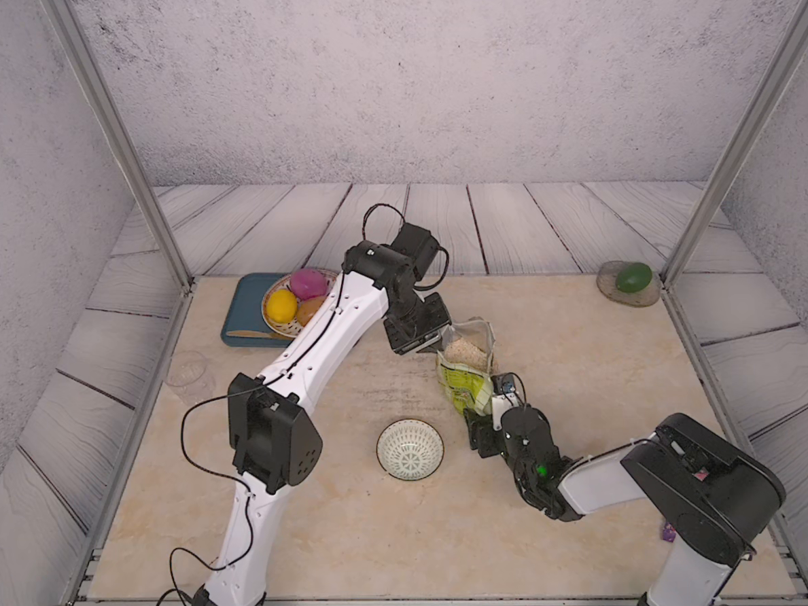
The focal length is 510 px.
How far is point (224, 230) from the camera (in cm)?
117.3
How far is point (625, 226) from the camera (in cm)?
116.6
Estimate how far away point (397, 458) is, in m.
0.925
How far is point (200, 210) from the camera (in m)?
1.133
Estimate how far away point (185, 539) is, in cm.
85.3
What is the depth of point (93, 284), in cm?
92.2
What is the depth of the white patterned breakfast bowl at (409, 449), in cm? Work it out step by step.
True span ~ 12.0 cm
Edges: (385, 425), (433, 473)
Apparent span = sqrt((433 - 385)**2 + (473 - 425)**2) = 68 px
Depth = focal length * true span / apparent span = 510 * 12.0 / 68 = 90.0 cm
